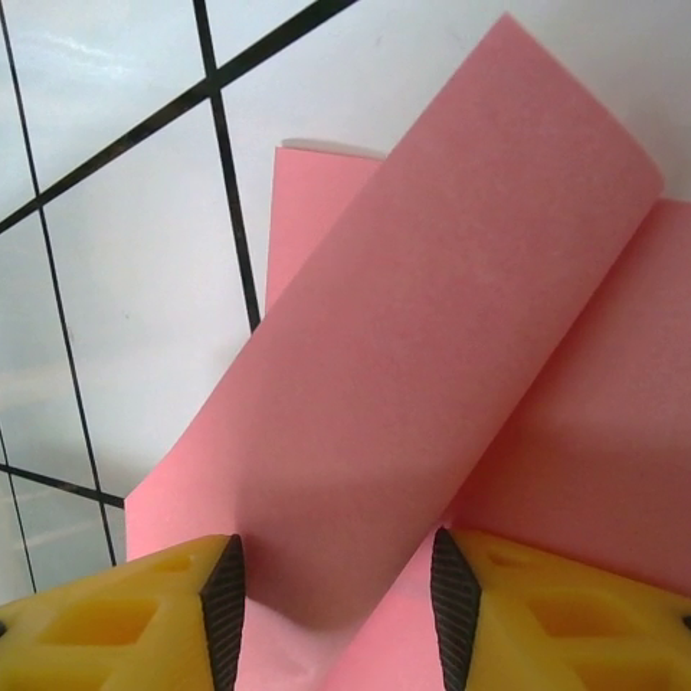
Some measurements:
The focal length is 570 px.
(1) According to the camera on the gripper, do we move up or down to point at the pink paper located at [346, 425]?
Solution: up
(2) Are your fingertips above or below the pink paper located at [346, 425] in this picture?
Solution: below
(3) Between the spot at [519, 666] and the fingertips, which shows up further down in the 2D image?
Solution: the spot at [519, 666]
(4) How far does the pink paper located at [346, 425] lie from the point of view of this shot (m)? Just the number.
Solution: 0.08
